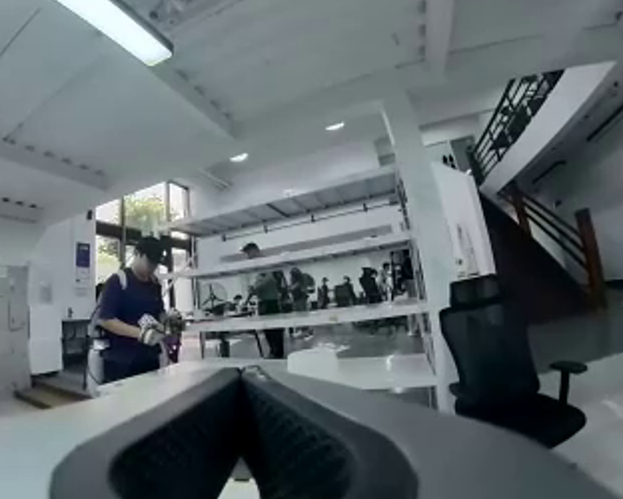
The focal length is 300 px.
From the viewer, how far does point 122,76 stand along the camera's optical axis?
176.9 centimetres

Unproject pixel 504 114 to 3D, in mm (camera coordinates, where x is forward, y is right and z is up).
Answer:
(5426, 3926, 2522)

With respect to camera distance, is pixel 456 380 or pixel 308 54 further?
pixel 308 54

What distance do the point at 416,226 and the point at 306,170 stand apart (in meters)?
4.27

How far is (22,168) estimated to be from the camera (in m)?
2.42

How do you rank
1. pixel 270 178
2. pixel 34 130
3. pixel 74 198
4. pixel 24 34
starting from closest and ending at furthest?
pixel 24 34 < pixel 34 130 < pixel 74 198 < pixel 270 178

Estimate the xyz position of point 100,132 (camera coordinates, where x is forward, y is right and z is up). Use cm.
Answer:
(234.6, -203.2, 115.0)

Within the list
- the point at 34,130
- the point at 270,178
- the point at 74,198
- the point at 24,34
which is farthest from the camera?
the point at 270,178

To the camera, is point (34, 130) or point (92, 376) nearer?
point (92, 376)

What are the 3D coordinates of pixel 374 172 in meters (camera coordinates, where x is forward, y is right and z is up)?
(1.954, 0.417, 0.490)

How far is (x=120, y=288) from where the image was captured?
166.8 centimetres

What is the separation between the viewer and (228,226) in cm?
269.2

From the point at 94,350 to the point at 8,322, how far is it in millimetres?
2879

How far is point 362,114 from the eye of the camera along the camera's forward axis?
104.21 inches

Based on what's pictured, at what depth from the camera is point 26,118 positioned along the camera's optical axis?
1.78 metres

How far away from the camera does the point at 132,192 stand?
10.803 feet

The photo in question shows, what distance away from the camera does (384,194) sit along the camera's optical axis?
8.023ft

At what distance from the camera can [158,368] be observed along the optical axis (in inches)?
74.51

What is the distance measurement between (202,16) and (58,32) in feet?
3.17

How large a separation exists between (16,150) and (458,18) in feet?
14.18

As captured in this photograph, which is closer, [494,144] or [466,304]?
[466,304]

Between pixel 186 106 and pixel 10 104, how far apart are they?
5.246 ft

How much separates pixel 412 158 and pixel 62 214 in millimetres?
4825
